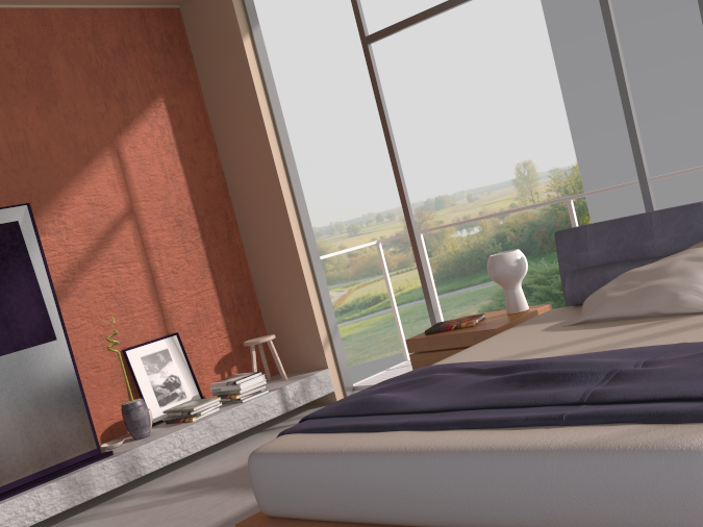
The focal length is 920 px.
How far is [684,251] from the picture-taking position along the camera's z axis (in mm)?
4077

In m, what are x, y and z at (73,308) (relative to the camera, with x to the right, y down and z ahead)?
(-1.81, 0.30, 6.09)

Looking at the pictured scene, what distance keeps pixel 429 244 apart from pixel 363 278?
1.94 metres

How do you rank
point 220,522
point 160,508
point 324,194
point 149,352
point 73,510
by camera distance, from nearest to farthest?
point 220,522
point 160,508
point 73,510
point 149,352
point 324,194

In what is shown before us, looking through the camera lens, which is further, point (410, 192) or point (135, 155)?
point (410, 192)

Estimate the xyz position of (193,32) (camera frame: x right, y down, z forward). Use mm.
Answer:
(-1180, -1720, 7057)

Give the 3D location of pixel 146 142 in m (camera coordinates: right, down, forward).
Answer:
(-1.46, -0.86, 6.70)

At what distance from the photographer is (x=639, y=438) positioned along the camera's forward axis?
2293 millimetres

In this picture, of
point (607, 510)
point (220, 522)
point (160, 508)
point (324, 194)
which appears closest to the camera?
point (607, 510)

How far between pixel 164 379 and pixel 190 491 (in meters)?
1.26

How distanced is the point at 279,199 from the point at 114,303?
1.40m

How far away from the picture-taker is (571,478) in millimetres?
2364

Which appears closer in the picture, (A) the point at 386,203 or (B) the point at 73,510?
(B) the point at 73,510

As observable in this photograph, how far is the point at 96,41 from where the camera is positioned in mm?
6538

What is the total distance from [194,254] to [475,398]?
13.5 ft

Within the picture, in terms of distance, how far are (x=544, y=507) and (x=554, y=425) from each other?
0.26 metres

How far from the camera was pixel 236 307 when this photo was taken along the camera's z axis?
7.04 meters

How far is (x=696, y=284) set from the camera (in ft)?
12.5

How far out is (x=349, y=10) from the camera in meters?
23.8

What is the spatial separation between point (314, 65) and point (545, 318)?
1991cm

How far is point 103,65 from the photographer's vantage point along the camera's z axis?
6548 mm

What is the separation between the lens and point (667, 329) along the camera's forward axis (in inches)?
140

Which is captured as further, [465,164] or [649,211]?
[465,164]
